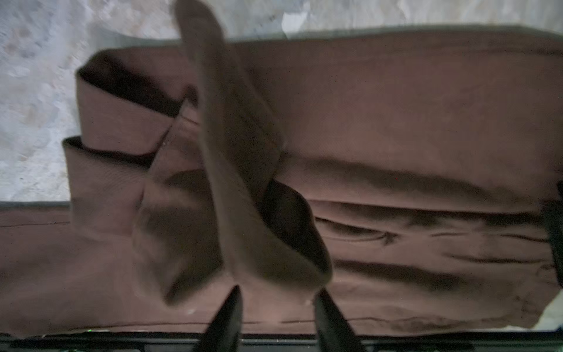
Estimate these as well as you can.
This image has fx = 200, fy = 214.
| the point at (160, 30) z distance from camera (meters) | 0.148 |
| d(the point at (462, 321), the point at (482, 101)) (meters) | 0.295 |
| the point at (482, 101) vs the point at (462, 321) nearer | point at (482, 101) |
| depth to the point at (417, 186) (meters) | 0.209 |
| the point at (75, 250) depth from viewpoint (meters) | 0.234 |
